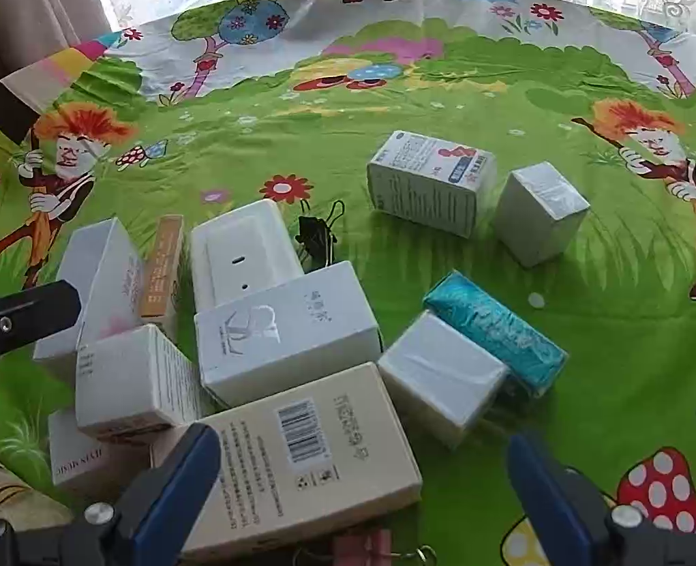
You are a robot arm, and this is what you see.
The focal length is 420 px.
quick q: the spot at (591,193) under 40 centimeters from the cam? yes
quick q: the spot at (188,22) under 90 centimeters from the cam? yes
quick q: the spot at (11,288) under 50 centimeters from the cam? yes
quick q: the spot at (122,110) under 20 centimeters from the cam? no
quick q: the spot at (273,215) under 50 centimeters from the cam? yes
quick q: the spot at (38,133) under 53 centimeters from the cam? yes
